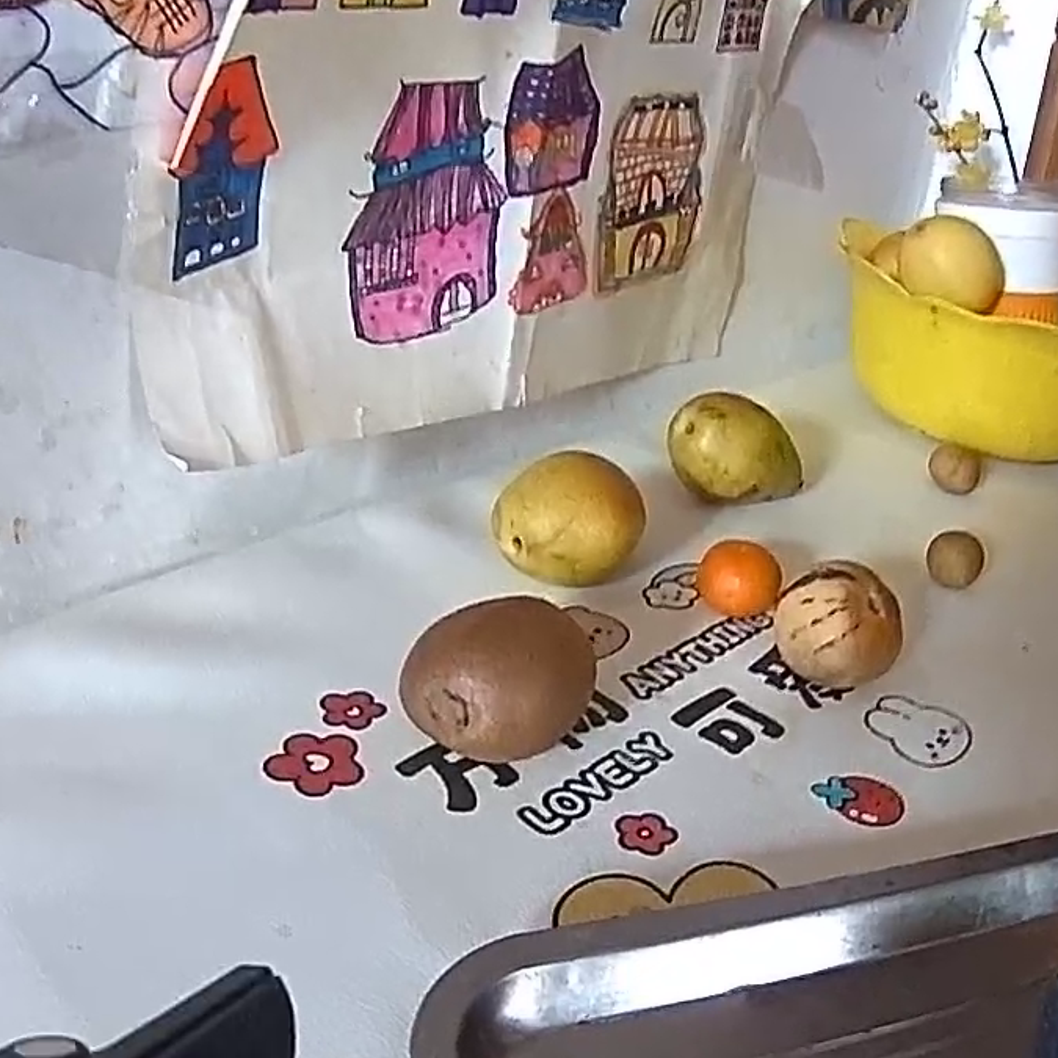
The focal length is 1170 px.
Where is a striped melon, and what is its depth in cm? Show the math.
Location: (837, 626)
Edges: (779, 656), (895, 598)
Size in the image = √((895 − 779)² + (656 − 598)²) = 130 px
Real size ≈ 5.0 cm
Depth = focal length × real size ÷ size in the image = 1170 × 5.0 ÷ 130 = 45.0 cm
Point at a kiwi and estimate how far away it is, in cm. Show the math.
Location: (497, 673)
Edges: (436, 742), (568, 610)
Size in the image = √((568 − 436)² + (742 − 610)²) = 187 px
Real size ≈ 6.1 cm
Depth = focal length × real size ÷ size in the image = 1170 × 6.1 ÷ 187 = 38.2 cm
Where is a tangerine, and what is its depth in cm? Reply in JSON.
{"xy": [740, 576], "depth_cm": 46.4}
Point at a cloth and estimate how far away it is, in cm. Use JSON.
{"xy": [58, 803], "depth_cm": 32.1}
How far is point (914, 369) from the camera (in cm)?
63.5
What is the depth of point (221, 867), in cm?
31.6
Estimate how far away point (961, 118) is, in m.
0.658
